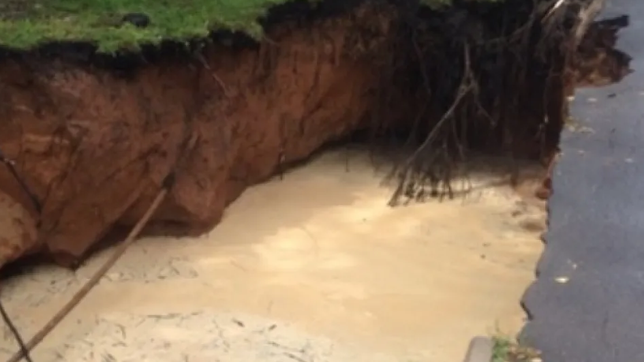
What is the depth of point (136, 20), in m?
7.28
